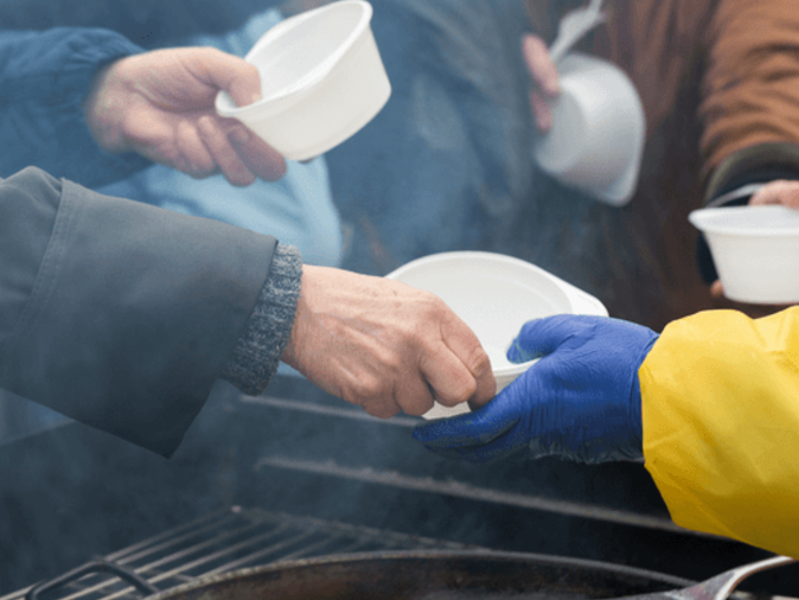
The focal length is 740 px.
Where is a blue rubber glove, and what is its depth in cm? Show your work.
Pixel: (558, 397)
Edge pixels: (435, 452), (658, 336)
Apparent size = √((658 - 435)² + (452 - 336)²) = 251 px
Real size ≈ 16.1 cm
Depth = focal length · real size / apparent size = 740 · 16.1 / 251 = 47.5 cm
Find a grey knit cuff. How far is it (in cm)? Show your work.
Pixel: (267, 325)
Edge pixels: (243, 393), (295, 247)
Apparent size = √((295 - 243)² + (393 - 247)²) = 155 px
Real size ≈ 9.1 cm
Depth = focal length · real size / apparent size = 740 · 9.1 / 155 = 43.4 cm
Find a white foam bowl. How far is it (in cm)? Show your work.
Pixel: (494, 301)
Edge pixels: (385, 275), (606, 316)
Apparent size = √((606 - 385)² + (316 - 275)²) = 225 px
Real size ≈ 16.9 cm
Depth = focal length · real size / apparent size = 740 · 16.9 / 225 = 55.6 cm
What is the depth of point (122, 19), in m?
0.643
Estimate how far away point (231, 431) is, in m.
0.679
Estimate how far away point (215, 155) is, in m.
0.631
